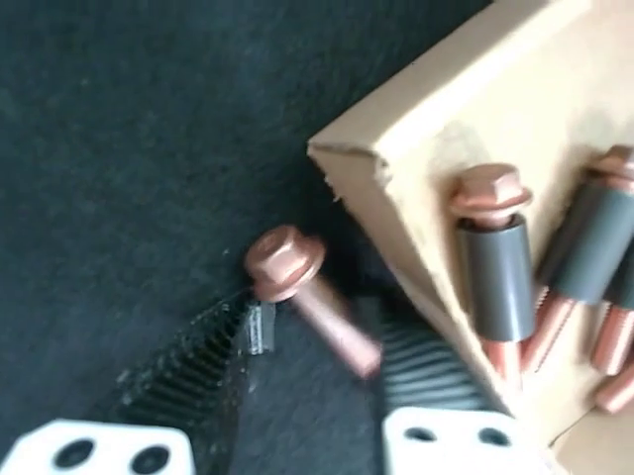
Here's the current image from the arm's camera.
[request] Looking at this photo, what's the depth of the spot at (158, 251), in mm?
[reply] 121 millimeters
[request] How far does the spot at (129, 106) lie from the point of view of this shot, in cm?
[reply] 11.1 centimeters
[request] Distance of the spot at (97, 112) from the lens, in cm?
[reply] 11.0 centimeters
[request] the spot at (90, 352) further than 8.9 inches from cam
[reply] No
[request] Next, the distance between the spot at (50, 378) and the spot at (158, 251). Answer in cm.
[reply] 4.5 centimeters
